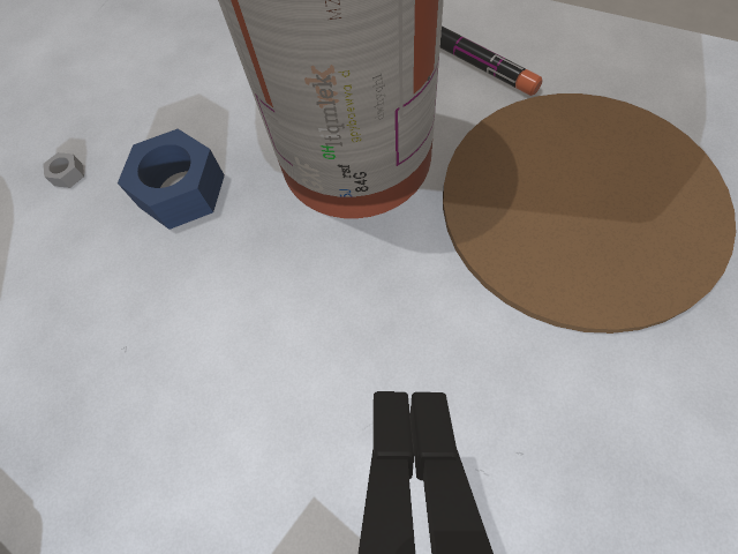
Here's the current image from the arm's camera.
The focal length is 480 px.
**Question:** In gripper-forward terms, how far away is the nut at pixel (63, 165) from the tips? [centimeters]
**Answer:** ~12.6 centimeters.

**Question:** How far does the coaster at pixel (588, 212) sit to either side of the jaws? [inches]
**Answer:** 2.9 inches to the right.

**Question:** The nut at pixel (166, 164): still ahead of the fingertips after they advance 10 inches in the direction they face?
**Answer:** No.

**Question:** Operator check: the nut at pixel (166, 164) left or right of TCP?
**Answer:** Left.

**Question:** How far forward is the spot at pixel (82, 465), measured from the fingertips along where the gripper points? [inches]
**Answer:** ~1.1 inches.

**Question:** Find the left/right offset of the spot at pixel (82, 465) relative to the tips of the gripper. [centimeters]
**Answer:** 10.2 centimeters to the left.

